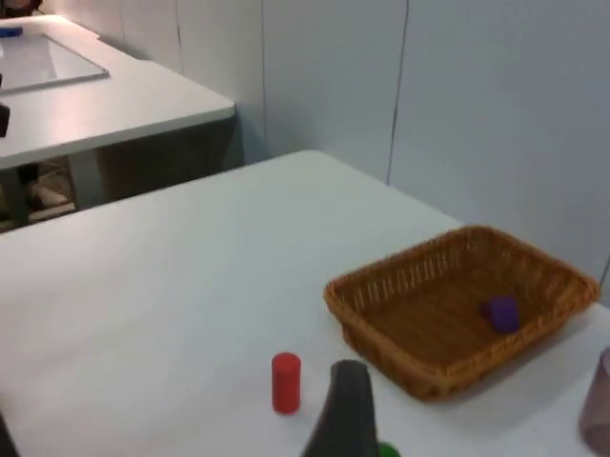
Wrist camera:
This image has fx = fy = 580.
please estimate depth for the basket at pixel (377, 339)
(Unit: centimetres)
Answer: About 60.7 centimetres.
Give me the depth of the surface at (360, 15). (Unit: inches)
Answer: The camera is 40.2 inches from the surface at (360, 15).
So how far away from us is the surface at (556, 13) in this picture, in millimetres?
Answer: The surface at (556, 13) sits about 747 millimetres away.
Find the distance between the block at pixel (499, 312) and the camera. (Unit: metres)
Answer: 0.710 metres or so.
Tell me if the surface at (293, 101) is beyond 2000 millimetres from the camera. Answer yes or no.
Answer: No
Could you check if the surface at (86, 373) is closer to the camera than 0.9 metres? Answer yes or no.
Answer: Yes
